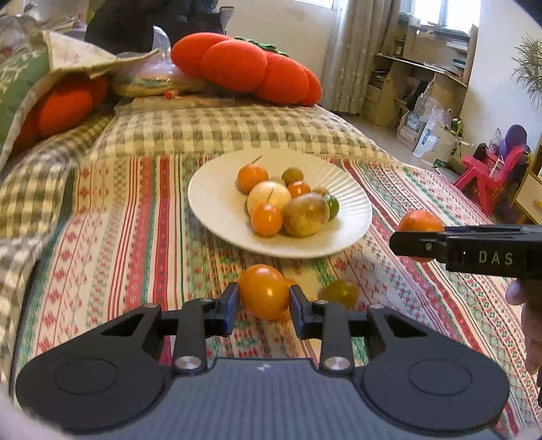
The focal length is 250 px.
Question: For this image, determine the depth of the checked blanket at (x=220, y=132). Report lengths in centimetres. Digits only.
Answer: 37.1

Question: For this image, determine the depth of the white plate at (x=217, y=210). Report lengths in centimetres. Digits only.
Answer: 26.8

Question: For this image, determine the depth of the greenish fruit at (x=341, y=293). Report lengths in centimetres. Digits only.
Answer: 21.2

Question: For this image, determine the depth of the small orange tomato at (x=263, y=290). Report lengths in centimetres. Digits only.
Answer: 14.0

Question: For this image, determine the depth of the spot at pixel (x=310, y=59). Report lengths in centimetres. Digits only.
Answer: 188.8

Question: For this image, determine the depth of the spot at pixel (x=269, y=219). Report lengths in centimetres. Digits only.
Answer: 24.3

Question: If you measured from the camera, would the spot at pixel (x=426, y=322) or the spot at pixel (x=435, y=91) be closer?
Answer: spot at pixel (x=426, y=322)

